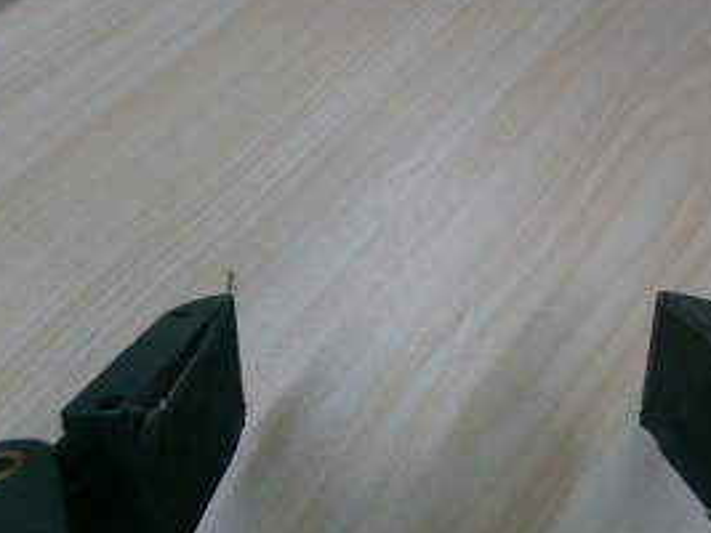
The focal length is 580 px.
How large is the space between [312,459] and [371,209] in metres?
0.060

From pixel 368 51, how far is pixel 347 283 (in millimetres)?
73

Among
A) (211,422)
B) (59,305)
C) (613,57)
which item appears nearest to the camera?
(211,422)

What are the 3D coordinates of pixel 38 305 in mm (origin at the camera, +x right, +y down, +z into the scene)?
(-70, 9, 134)

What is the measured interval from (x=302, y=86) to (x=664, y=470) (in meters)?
0.128

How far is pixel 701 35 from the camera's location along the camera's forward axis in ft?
0.540

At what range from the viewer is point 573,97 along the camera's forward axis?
0.155m

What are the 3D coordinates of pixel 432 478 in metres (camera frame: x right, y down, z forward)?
(0.015, 0.042, 0.112)

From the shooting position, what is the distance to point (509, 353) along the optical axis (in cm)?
12.3

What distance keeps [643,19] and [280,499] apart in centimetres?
16.5

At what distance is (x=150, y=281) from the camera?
13.5 centimetres

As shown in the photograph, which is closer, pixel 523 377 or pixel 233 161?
pixel 523 377

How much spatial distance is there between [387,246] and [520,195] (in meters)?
0.036

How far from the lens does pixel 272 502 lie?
0.112 metres

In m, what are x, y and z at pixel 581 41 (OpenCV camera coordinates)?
(0.066, -0.065, 0.165)

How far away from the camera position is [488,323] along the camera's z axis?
0.126 meters

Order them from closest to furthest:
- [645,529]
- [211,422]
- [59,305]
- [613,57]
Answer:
[211,422] → [645,529] → [59,305] → [613,57]

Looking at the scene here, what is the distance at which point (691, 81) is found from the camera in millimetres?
157

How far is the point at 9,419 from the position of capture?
122mm

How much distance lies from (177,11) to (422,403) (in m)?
0.135

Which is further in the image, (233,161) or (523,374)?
(233,161)

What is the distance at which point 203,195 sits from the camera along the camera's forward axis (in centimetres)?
14.5

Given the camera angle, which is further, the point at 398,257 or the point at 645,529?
the point at 398,257
